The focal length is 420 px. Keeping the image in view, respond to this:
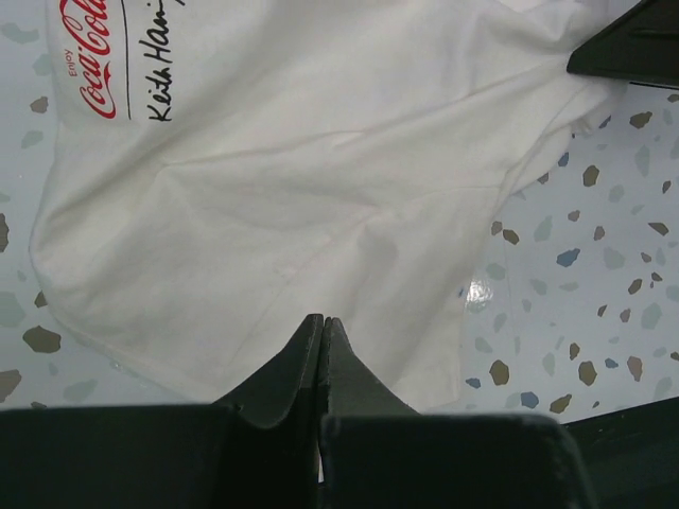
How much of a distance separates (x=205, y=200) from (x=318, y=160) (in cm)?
7.2

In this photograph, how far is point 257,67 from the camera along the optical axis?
0.236 metres

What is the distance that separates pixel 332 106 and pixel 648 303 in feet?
0.903

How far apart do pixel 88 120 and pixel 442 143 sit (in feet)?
0.679

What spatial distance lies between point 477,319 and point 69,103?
0.929 feet

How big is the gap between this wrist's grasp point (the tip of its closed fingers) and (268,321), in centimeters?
12.7

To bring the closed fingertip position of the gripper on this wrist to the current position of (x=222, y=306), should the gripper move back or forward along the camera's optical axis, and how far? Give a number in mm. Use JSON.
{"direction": "forward", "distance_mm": 114}

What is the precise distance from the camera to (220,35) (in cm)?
22.1

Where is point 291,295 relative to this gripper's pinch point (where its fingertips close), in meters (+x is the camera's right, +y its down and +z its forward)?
(-0.027, 0.000, 0.119)

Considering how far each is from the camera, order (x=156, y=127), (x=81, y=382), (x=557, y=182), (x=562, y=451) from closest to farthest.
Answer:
(x=562, y=451)
(x=156, y=127)
(x=81, y=382)
(x=557, y=182)

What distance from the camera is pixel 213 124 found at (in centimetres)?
24.3

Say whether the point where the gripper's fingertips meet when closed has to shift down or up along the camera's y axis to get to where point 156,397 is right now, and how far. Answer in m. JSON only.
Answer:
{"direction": "down", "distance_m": 0.064}

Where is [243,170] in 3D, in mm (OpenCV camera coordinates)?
(-61, -52, 244)

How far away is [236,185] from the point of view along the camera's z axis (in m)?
0.246

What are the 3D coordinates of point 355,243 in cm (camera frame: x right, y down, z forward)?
(0.6, -0.9, 26.7)

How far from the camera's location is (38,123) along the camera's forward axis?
23.9cm

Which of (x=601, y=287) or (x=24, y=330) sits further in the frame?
(x=601, y=287)

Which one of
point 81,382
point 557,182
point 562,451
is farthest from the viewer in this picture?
point 557,182

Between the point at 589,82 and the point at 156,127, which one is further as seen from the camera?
the point at 589,82

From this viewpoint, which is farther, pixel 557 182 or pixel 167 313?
pixel 557 182

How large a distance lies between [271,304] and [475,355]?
14.7 cm

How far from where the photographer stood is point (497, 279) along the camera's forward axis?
289mm

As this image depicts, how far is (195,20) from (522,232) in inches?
9.53

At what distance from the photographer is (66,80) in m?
0.218

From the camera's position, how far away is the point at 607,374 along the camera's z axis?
1.011 feet

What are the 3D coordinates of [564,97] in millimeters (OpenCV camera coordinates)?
(141, -104, 265)

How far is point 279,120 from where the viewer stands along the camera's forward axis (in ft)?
0.820
